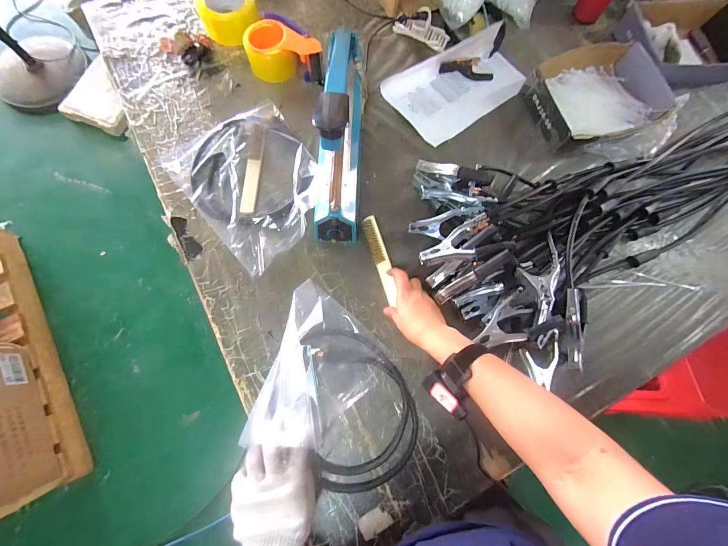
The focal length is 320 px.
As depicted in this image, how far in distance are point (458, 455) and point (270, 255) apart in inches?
17.87

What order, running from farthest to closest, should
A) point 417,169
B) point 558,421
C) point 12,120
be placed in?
point 12,120
point 417,169
point 558,421

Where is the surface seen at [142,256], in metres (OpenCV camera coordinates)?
(-0.899, -0.066, 1.315)

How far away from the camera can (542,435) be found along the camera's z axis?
0.314 metres

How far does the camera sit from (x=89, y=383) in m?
1.177

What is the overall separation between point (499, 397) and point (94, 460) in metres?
1.403

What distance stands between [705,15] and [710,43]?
0.062m

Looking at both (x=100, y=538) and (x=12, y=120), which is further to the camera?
(x=12, y=120)

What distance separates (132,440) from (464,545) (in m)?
1.253

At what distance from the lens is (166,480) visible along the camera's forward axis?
1.150 metres

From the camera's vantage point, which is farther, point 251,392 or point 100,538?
point 100,538

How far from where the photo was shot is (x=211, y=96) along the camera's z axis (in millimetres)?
671

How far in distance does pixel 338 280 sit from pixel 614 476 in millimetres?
426

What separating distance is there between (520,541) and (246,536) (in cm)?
32.6

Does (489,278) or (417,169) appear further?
(417,169)

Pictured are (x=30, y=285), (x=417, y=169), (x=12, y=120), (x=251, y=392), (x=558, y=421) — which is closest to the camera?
(x=558, y=421)

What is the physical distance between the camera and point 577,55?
67.7cm

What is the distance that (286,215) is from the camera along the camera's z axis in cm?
59.0

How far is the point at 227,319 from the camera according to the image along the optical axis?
548 millimetres

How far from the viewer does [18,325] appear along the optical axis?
1120mm

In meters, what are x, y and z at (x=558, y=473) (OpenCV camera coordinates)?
(0.180, 0.187, 0.301)

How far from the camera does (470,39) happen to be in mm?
693

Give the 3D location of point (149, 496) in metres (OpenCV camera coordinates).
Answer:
(-0.741, 0.772, 1.118)
